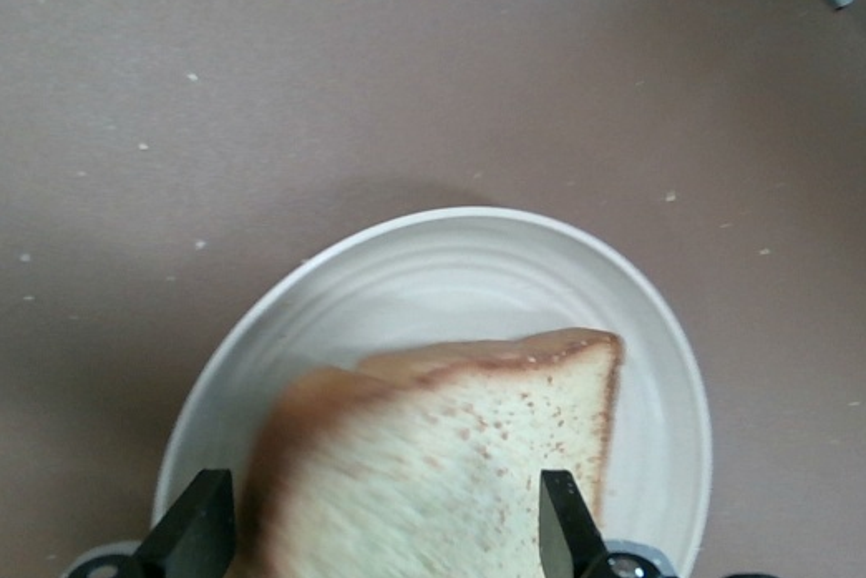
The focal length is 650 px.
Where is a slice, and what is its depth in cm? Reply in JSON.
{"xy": [390, 507], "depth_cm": 17.8}
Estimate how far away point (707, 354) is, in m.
0.279
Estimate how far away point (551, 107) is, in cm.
24.6
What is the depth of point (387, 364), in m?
0.202
